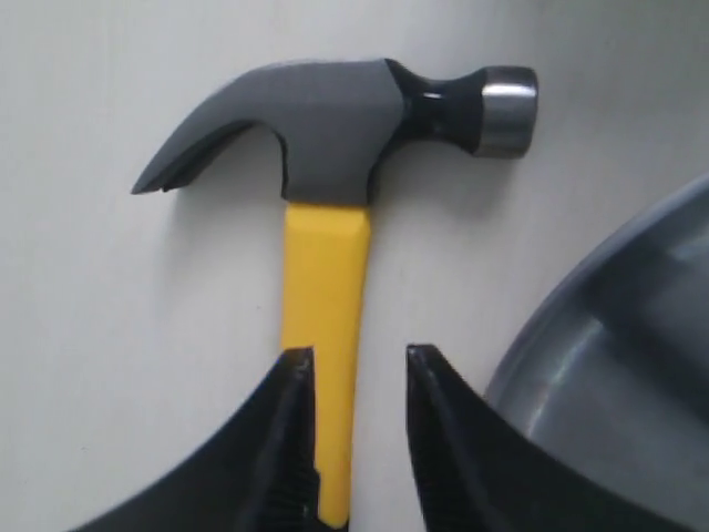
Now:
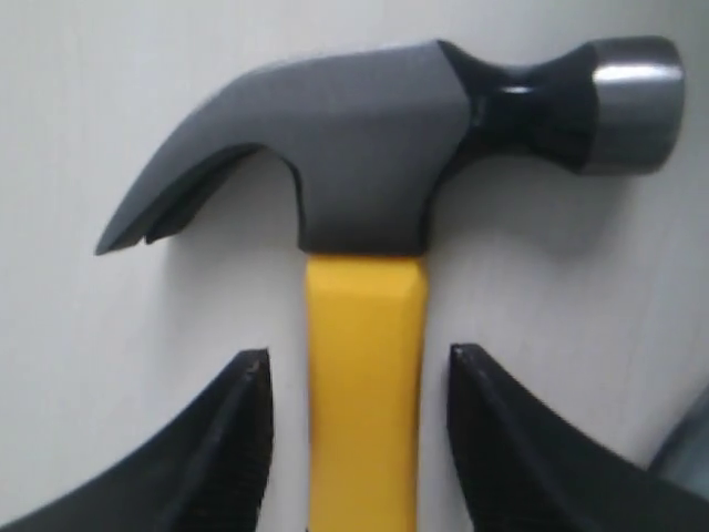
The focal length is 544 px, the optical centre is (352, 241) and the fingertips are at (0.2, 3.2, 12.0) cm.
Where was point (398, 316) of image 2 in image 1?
[349, 249]
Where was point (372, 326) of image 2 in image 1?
[329, 254]
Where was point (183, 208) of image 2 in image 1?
[193, 167]
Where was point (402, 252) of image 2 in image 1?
[355, 203]
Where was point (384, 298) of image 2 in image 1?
[340, 236]
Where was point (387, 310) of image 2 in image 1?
[341, 245]
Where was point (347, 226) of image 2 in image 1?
[317, 183]
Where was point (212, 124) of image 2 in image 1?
[227, 103]
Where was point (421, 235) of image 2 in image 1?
[368, 192]
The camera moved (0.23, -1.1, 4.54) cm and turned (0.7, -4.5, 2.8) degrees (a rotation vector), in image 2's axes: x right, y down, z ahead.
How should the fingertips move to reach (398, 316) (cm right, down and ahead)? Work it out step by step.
Same point in image 1: (349, 249)
Lens distortion: small
Corrected for the turn = (349, 249) rotated by (-0.7, 4.5, -2.8) degrees = (392, 255)
Shift in y = 255 - 316 = -61 px
Pixels from centre = 255 - 241 = 14 px
Depth = (focal length * move down - pixels from centre * move ahead) / shift = (544 * (-1.1) - 14 * 4.54) / (-61) = (-598.4 - 63.56) / (-61) = -661.96 / (-61) = 10.9 cm
Right of the camera = (x - centre x) * depth / focal length = (398 - 352) * 10.9 / 544 = 0.9 cm
Down from the camera = (y - centre y) * depth / focal length = (316 - 241) * 10.9 / 544 = 1.5 cm
Offset = (right, down, depth) - fingertips = (0.9, 1.5, 10.9) - (0.2, 3.2, 12.0) = (0.7, -1.7, -1.1) cm
Is that point where the fingertips would close? no
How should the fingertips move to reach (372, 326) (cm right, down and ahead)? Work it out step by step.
Same point in image 1: (329, 254)
Lens distortion: small
Corrected for the turn = (329, 254) rotated by (-0.7, 4.5, -2.8) degrees = (373, 261)
Shift in y = 261 - 326 = -65 px
Pixels from centre = 261 - 241 = 20 px
Depth = (focal length * move down - pixels from centre * move ahead) / shift = (544 * (-1.1) - 20 * 4.54) / (-65) = (-598.4 - 90.8) / (-65) = -689.2 / (-65) = 10.6 cm
Right of the camera = (x - centre x) * depth / focal length = (372 - 352) * 10.6 / 544 = 0.4 cm
Down from the camera = (y - centre y) * depth / focal length = (326 - 241) * 10.6 / 544 = 1.7 cm
Offset = (right, down, depth) - fingertips = (0.4, 1.7, 10.6) - (0.2, 3.2, 12.0) = (0.2, -1.5, -1.4) cm
Is that point where the fingertips would close? no
